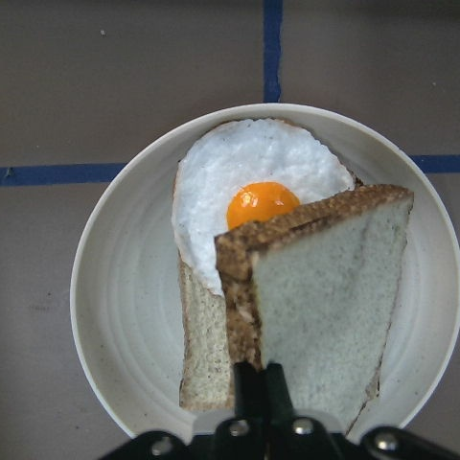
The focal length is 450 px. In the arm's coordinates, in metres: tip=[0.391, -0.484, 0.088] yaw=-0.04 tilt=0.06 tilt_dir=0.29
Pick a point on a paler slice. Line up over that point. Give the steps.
Paler slice: pixel (203, 365)
Going straight down, the gripper lands at: (237, 317)
Error right in the picture ≈ -0.019 m
Error up in the picture ≈ -0.020 m
Picture right, in the arm's axes = (cos(yaw), sin(yaw)) = (cos(-0.04), sin(-0.04)) = (0.999, -0.040)
Picture up, in the arm's axes = (-sin(yaw), cos(yaw)) = (0.040, 0.999)
Move = error right × picture right + error up × picture up = -0.019 × (0.999, -0.040) + (-0.020) × (0.040, 0.999) = (-0.020, -0.019) m
Goal = tip + move = (0.391, -0.484) + (-0.020, -0.019) = (0.371, -0.503) m
Length of the move = √((-0.020)² + (-0.019)²) = 0.028 m
Lined up before the move (within 0.02 m)? 0.028 ≥ 0.02, so no
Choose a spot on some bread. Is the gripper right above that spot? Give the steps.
Bread: pixel (329, 287)
Going straight down, the gripper lands at: (237, 317)
Error right in the picture ≈ 0.024 m
Error up in the picture ≈ 0.038 m
Picture right, in the arm's axes = (cos(yaw), sin(yaw)) = (cos(-0.04), sin(-0.04)) = (0.999, -0.040)
Picture up, in the arm's axes = (-sin(yaw), cos(yaw)) = (0.040, 0.999)
Move = error right × picture right + error up × picture up = 0.024 × (0.999, -0.040) + 0.038 × (0.040, 0.999) = (0.025, 0.037) m
Goal = tip + move = (0.391, -0.484) + (0.025, 0.037) = (0.416, -0.447) m
Length of the move = √(0.025² + 0.037²) = 0.045 m
Lined up (within 0.02 m)? 0.045 ≥ 0.02, so no
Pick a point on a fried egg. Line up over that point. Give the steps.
Fried egg: pixel (251, 188)
Going straight down, the gripper lands at: (237, 317)
Error right in the picture ≈ 0.005 m
Error up in the picture ≈ 0.072 m
Picture right, in the arm's axes = (cos(yaw), sin(yaw)) = (cos(-0.04), sin(-0.04)) = (0.999, -0.040)
Picture up, in the arm's axes = (-sin(yaw), cos(yaw)) = (0.040, 0.999)
Move = error right × picture right + error up × picture up = 0.005 × (0.999, -0.040) + 0.072 × (0.040, 0.999) = (0.008, 0.072) m
Goal = tip + move = (0.391, -0.484) + (0.008, 0.072) = (0.399, -0.412) m
Length of the move = √(0.008² + 0.072²) = 0.072 m
Lined up before the move (within 0.02 m)? 0.072 ≥ 0.02, so no
